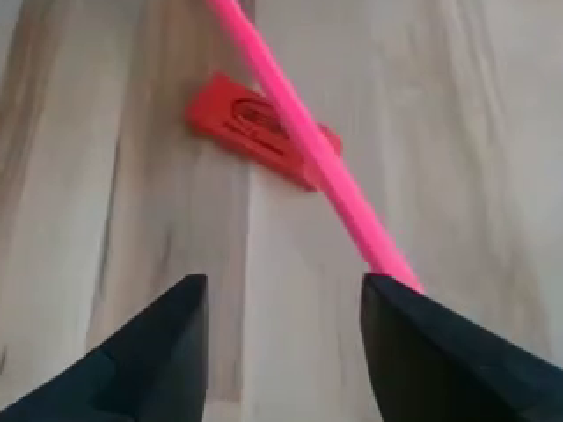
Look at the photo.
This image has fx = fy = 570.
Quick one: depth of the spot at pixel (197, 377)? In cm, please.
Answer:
The depth is 8.8cm.
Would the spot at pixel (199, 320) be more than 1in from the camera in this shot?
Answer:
Yes
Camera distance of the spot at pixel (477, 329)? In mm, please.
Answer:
Roughly 84mm.
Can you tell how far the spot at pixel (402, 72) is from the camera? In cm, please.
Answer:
Depth: 20.1cm.
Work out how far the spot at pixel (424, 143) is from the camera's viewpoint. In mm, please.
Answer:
189mm, roughly.
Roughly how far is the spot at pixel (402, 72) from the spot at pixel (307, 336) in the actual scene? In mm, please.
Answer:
Roughly 99mm in a straight line.
